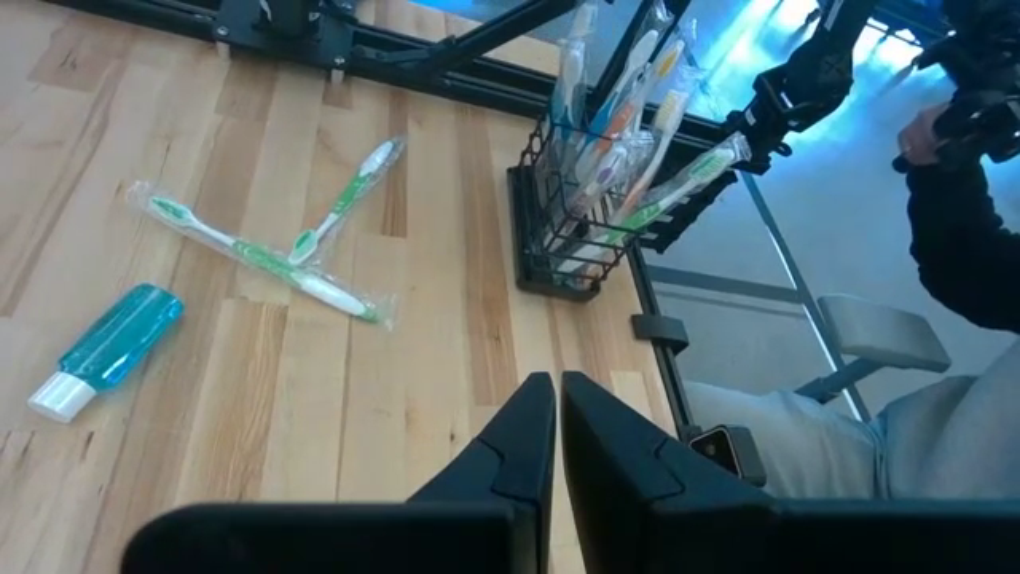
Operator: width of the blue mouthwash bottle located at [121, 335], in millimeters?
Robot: ~33 mm
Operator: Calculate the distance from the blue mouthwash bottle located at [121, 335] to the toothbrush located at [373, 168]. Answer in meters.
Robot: ~0.244 m
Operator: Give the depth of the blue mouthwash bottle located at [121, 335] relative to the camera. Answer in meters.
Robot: ~0.310 m
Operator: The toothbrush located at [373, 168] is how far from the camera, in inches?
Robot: ~18.8 in
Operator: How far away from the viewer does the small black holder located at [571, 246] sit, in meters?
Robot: ~0.430 m
